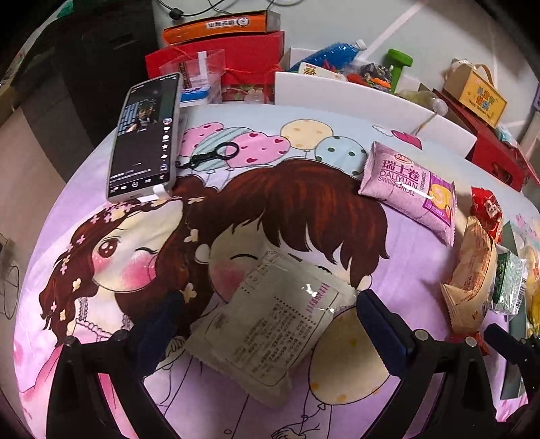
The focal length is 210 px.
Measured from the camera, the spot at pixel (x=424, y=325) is 10.7 cm away.
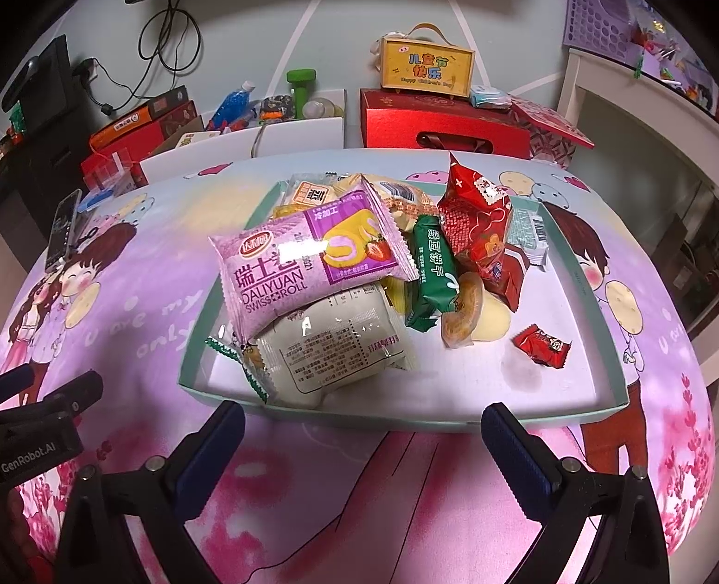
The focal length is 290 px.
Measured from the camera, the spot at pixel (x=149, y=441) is 13.8 cm away.
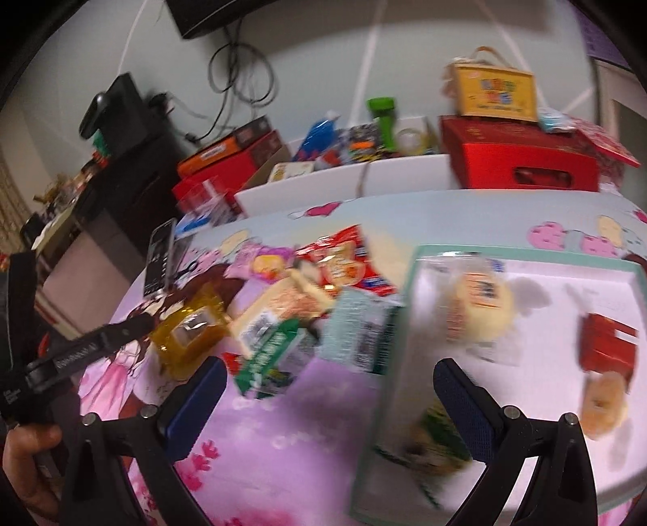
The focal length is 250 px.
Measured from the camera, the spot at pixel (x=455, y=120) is 42.4 cm away.
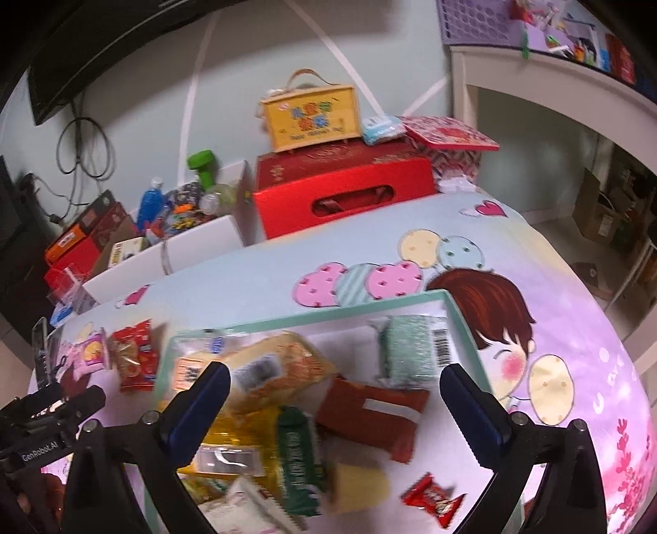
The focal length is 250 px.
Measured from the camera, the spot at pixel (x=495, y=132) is 62.3 cm away.
